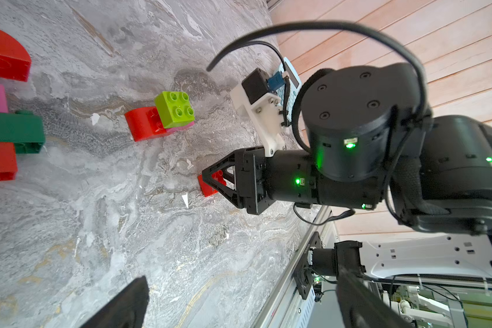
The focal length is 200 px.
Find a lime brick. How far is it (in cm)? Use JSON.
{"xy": [175, 110], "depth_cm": 20.6}
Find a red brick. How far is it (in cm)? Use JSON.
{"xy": [142, 126], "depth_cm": 22.2}
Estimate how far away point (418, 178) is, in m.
0.14
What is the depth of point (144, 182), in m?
0.23
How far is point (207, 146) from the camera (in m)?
0.32
